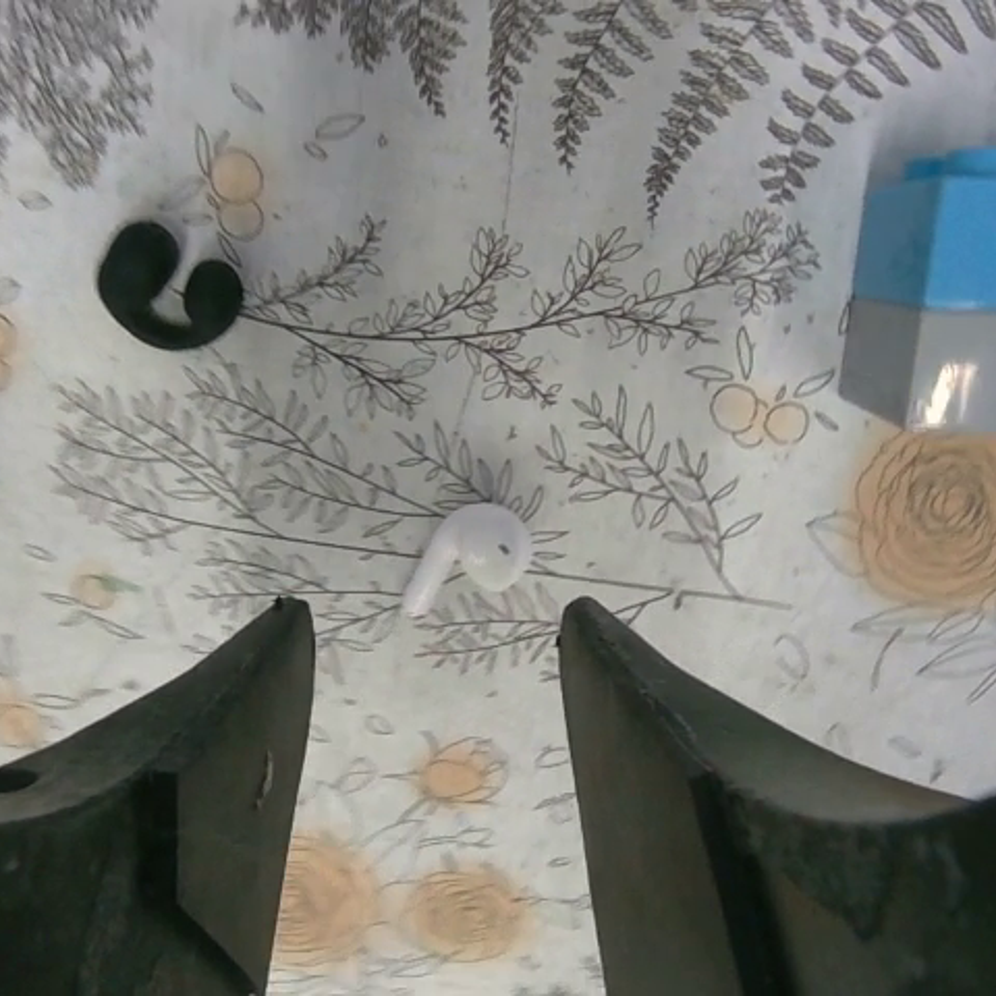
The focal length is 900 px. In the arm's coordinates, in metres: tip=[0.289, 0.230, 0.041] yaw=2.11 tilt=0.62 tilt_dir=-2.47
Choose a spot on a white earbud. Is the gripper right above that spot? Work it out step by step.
White earbud: pixel (484, 534)
Spot straight below the gripper: (456, 546)
Gap right in the picture ~ 0.007 m
Gap up in the picture ~ 0.003 m
Picture right, in the arm's axes = (cos(yaw), sin(yaw)) = (cos(2.11), sin(2.11)) = (-0.513, 0.858)
Picture up, in the arm's axes = (-sin(yaw), cos(yaw)) = (-0.858, -0.513)
Move = gap right * picture right + gap up * picture up = 0.007 * (-0.513, 0.858) + 0.003 * (-0.858, -0.513) = (-0.006, 0.004) m
Target = tip + move = (0.289, 0.230) + (-0.006, 0.004) = (0.283, 0.234) m
Distance to move = sqrt((-0.006)**2 + 0.004**2) = 0.007 m
Lined up (within 0.02 m)? 0.007 < 0.02, so yes
